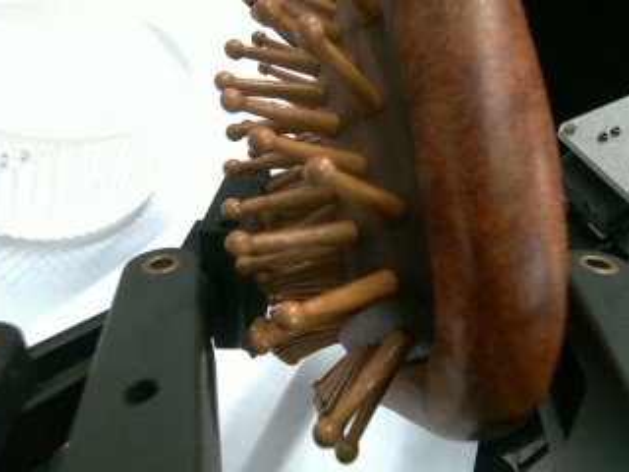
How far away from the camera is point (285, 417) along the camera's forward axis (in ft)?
0.849

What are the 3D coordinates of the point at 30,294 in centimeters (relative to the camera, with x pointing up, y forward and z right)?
(-3.1, 22.8, -15.0)

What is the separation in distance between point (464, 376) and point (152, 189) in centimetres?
26.4

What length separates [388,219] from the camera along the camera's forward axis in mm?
79

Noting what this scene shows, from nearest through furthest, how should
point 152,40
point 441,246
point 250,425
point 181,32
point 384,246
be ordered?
1. point 441,246
2. point 384,246
3. point 250,425
4. point 152,40
5. point 181,32

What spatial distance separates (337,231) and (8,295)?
212mm

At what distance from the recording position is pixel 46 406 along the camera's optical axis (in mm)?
69

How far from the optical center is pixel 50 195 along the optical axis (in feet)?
0.711

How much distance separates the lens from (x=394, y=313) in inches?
3.26

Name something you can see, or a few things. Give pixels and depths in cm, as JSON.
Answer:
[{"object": "basket", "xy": [30, 168], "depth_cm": 19.6}]

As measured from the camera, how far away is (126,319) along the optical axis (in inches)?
2.82

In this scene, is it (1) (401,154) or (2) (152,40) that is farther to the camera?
(2) (152,40)

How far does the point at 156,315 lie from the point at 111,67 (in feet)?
0.842

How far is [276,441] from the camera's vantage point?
0.811 feet

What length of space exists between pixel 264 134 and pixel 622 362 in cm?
7.3

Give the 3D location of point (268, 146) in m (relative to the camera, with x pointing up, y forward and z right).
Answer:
(0.018, 0.088, -0.009)

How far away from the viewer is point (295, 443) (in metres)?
0.253
